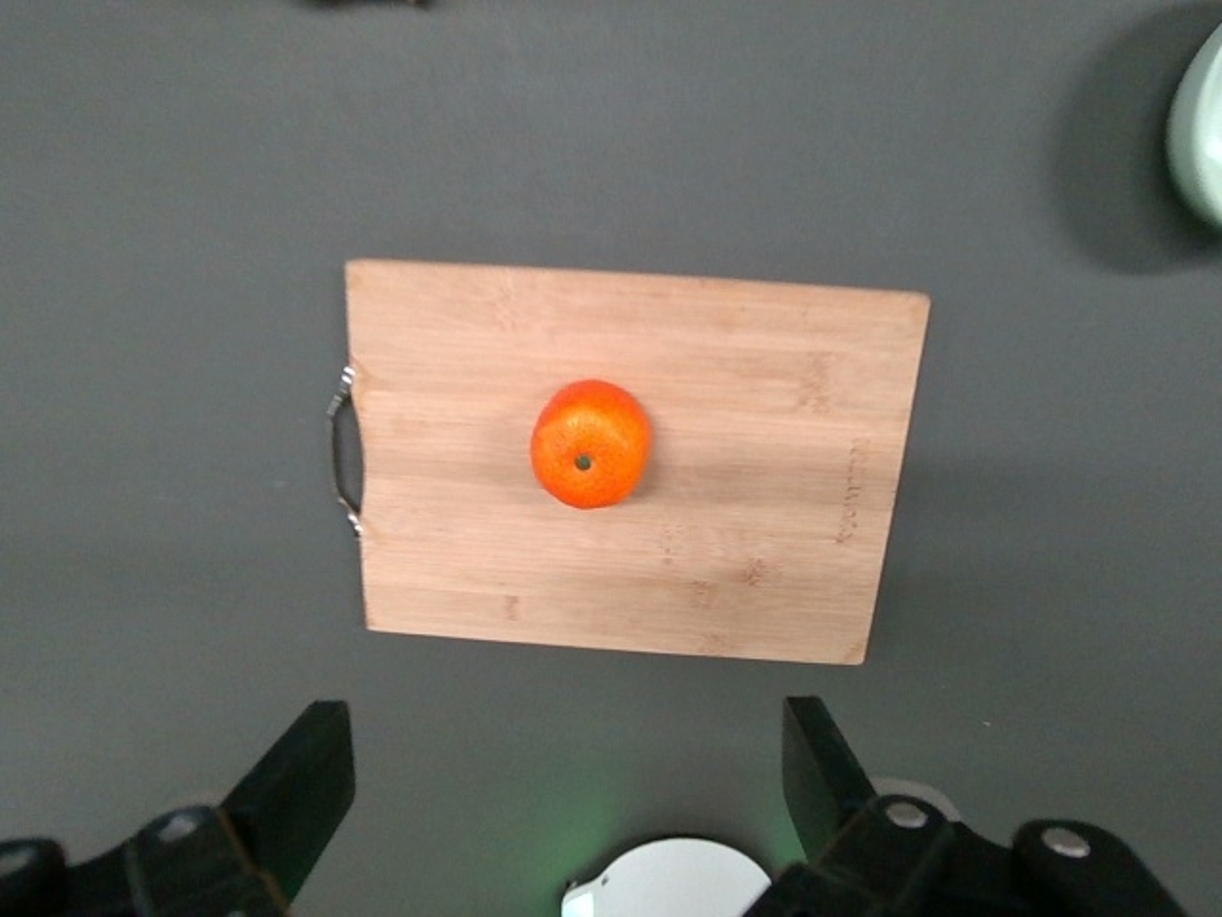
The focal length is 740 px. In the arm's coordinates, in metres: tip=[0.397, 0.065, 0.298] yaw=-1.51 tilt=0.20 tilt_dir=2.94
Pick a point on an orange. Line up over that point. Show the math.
Orange: at (592, 438)
Going straight down, the gripper lands at: (620, 458)
Error right in the picture ~ -0.014 m
Error up in the picture ~ 0.011 m
Picture right, in the arm's axes = (cos(yaw), sin(yaw)) = (cos(-1.51), sin(-1.51)) = (0.061, -0.998)
Picture up, in the arm's axes = (-sin(yaw), cos(yaw)) = (0.998, 0.061)
Move = error right * picture right + error up * picture up = -0.014 * (0.061, -0.998) + 0.011 * (0.998, 0.061) = (0.010, 0.015) m
Target = tip + move = (0.397, 0.065) + (0.010, 0.015) = (0.407, 0.080) m
Distance to move = sqrt(0.010**2 + 0.015**2) = 0.018 m
Lined up to begin with (within 0.02 m)? 0.018 < 0.02, so yes
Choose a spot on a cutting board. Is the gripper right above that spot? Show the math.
Cutting board: at (745, 549)
Going straight down, the gripper lands at: (620, 458)
Error right in the picture ~ 0.075 m
Error up in the picture ~ -0.076 m
Picture right, in the arm's axes = (cos(yaw), sin(yaw)) = (cos(-1.51), sin(-1.51)) = (0.061, -0.998)
Picture up, in the arm's axes = (-sin(yaw), cos(yaw)) = (0.998, 0.061)
Move = error right * picture right + error up * picture up = 0.075 * (0.061, -0.998) + (-0.076) * (0.998, 0.061) = (-0.071, -0.079) m
Target = tip + move = (0.397, 0.065) + (-0.071, -0.079) = (0.326, -0.014) m
Distance to move = sqrt((-0.071)**2 + (-0.079)**2) = 0.106 m
Lined up (within 0.02 m)? 0.106 >= 0.02, so no
